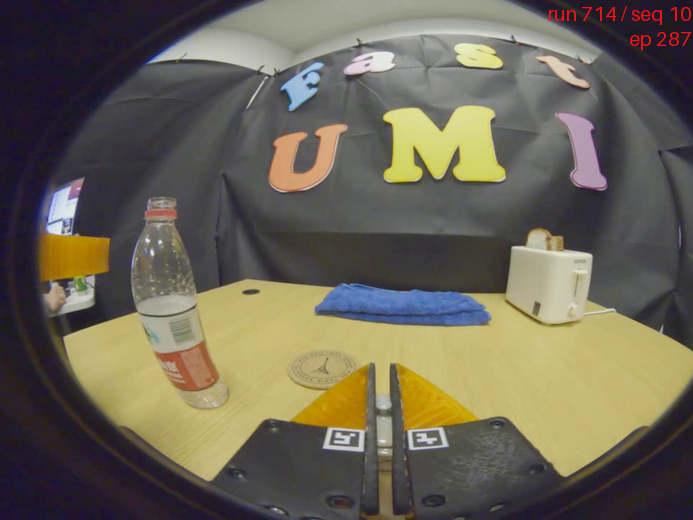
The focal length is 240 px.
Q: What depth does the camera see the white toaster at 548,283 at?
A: About 311 mm.
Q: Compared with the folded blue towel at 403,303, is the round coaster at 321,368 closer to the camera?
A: Yes.
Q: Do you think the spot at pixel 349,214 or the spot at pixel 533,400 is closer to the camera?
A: The spot at pixel 533,400.
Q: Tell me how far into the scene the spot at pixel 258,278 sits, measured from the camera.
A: About 887 mm.
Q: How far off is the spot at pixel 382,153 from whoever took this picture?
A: About 656 mm.
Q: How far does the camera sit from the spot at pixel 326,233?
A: About 726 mm.
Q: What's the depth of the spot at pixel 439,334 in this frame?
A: About 364 mm.
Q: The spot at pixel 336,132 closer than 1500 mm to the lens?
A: Yes.
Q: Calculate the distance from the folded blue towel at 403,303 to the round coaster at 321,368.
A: About 256 mm.
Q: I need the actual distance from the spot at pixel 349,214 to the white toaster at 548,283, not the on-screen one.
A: About 579 mm.
